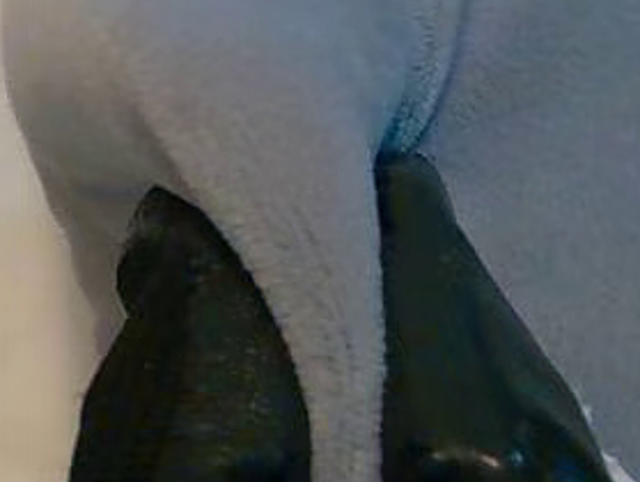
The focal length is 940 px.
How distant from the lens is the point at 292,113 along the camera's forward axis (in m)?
0.071

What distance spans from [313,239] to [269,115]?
0.41 inches

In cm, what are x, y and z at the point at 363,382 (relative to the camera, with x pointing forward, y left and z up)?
(6.4, -0.3, -0.9)

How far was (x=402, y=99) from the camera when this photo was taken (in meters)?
0.096

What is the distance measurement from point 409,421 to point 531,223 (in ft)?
0.156

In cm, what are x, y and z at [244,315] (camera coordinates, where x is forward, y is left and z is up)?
(6.5, 0.5, -0.5)

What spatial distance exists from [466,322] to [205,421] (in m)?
0.019

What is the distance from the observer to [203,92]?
71 millimetres

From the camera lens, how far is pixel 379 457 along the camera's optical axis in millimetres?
64

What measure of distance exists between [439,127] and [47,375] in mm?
250

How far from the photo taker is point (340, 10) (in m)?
0.088

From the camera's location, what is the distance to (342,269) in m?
0.067

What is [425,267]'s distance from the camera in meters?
0.069

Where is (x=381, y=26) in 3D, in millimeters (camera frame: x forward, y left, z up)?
(93, -6, 22)

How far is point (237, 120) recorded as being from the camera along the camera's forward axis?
0.229ft

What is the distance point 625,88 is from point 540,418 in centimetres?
6.0

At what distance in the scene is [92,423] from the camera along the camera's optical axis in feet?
0.208
